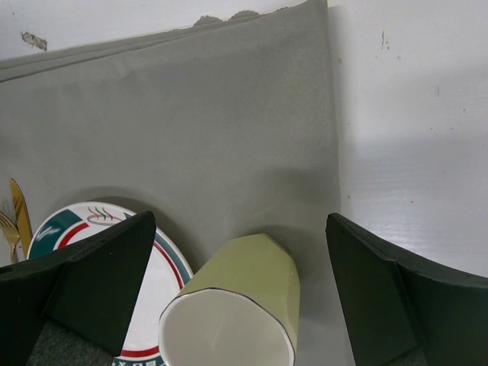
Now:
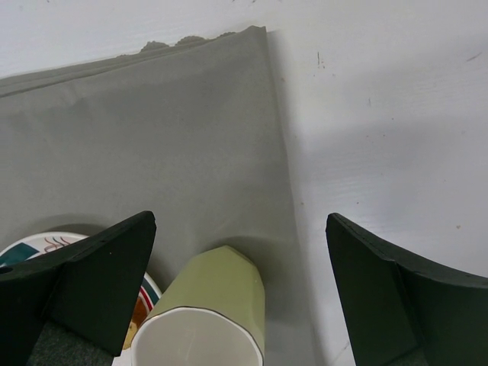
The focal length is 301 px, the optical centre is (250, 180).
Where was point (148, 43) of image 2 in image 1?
[201, 17]
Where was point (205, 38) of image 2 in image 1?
[260, 13]
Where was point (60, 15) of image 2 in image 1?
out of view
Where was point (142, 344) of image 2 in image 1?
[169, 321]
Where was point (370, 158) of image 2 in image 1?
[433, 153]
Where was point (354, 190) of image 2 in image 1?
[409, 187]
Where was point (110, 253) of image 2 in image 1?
on the gripper
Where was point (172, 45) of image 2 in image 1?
[226, 20]
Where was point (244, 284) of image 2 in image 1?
[279, 274]
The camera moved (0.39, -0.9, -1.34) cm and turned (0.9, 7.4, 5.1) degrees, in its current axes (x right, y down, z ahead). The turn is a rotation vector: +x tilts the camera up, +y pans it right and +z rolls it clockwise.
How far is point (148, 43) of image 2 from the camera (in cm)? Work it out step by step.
Match in image 1: (201, 17)
Lens distortion: small
With the camera's turn undone = (201, 17) rotated by (-0.9, -7.4, -5.1) degrees = (146, 25)
Parallax in y = 25 - 43 = -18 px
Pixels from centre = 25 - 180 = -155 px
Depth = (focal length × move down - pixels from centre × move ahead) / parallax = (301 × (-0.9) - (-155) × (-1.34)) / (-18) = (-270.9 - 207.7) / (-18) = -478.6 / (-18) = 26.6 cm
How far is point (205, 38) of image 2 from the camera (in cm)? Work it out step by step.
Match in image 1: (260, 13)
Lens distortion: small
With the camera's turn undone = (260, 13) rotated by (-0.9, -7.4, -5.1) degrees = (206, 19)
Parallax in y = 19 - 38 = -19 px
Pixels from centre = 19 - 180 = -161 px
Depth = (focal length × move down - pixels from centre × move ahead) / parallax = (301 × (-0.9) - (-161) × (-1.34)) / (-19) = (-270.9 - 215.74) / (-19) = -486.64 / (-19) = 25.6 cm
